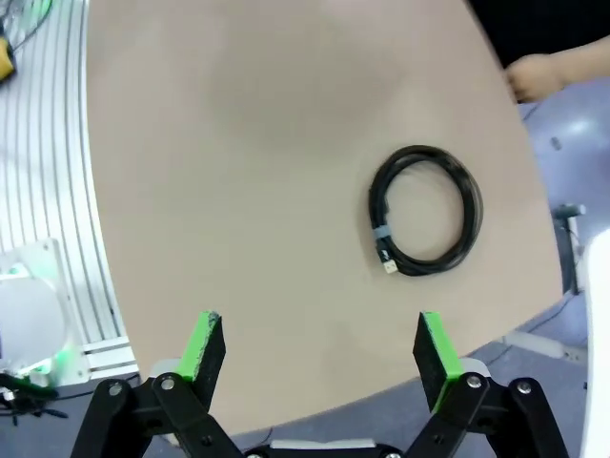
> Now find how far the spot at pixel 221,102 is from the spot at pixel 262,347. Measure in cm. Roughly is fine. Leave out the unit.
28
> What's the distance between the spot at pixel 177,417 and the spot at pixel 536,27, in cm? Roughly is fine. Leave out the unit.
72
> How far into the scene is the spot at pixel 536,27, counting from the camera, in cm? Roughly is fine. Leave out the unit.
44
